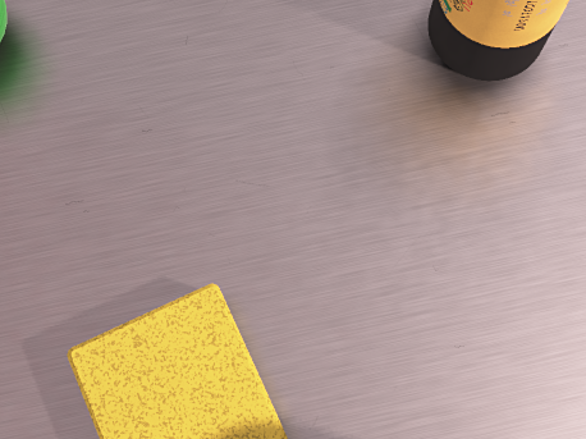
Quick one: depth of the point at (376, 101), in centimeters? A rough figure will do. 51 cm
Tell me how far into the scene the sponge located at (192, 429) sits, measured from the camera. Measure in centimeters. A rough figure will do. 44 cm
The sponge located at (192, 429) from the point at (149, 383), distance, in centimeters? A rough figure will do. 3 cm
